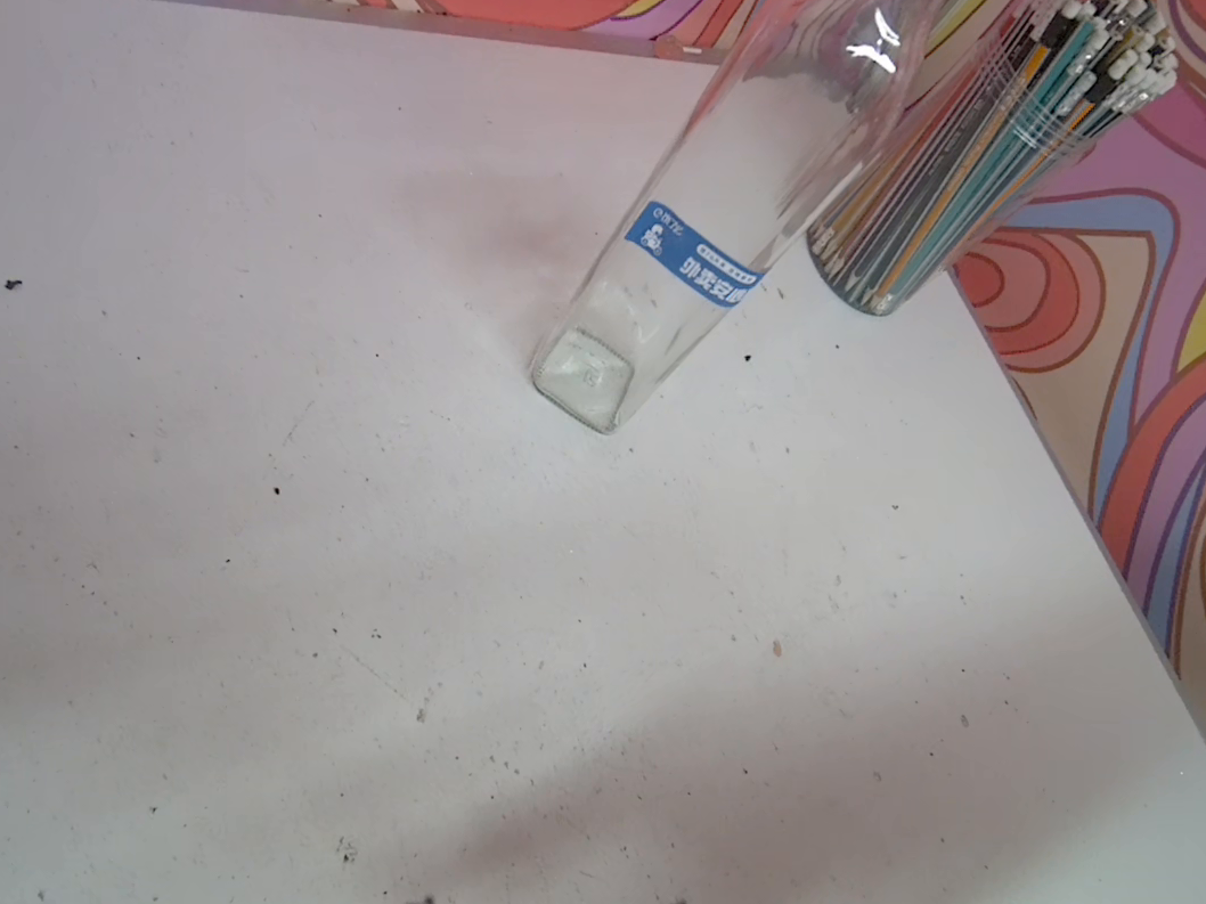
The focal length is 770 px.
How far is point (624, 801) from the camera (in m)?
0.32
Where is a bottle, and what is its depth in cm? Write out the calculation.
Location: (799, 107)
Edges: (721, 67), (868, 162)
Size in pixels = sqrt((868 - 721)^2 + (162 - 67)^2) = 175 px
Physical size ≈ 5.8 cm
Depth = focal length * physical size / size in pixels = 770 * 5.8 / 175 = 25.5 cm
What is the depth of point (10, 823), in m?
0.24
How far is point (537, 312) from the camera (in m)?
0.41
